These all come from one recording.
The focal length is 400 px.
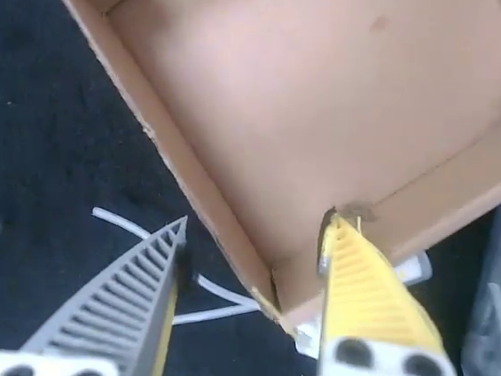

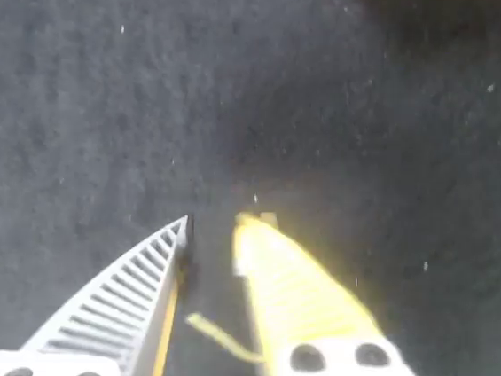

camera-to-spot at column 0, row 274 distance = 167 millimetres
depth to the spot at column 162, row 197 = 157 millimetres
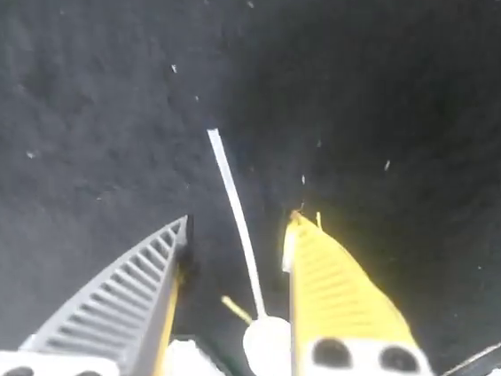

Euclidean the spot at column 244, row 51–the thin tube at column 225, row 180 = 49 millimetres
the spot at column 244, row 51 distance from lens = 128 millimetres
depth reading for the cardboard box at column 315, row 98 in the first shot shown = 199 millimetres
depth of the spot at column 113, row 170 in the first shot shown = 205 millimetres
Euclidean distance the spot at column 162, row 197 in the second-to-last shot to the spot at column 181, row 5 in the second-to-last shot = 70 millimetres
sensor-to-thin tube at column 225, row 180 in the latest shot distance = 153 millimetres
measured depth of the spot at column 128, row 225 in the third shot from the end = 205 millimetres
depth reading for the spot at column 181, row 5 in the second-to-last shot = 132 millimetres
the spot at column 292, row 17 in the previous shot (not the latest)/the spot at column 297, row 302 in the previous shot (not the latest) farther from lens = the spot at column 292, row 17 in the previous shot (not the latest)
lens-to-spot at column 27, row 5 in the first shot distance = 207 millimetres
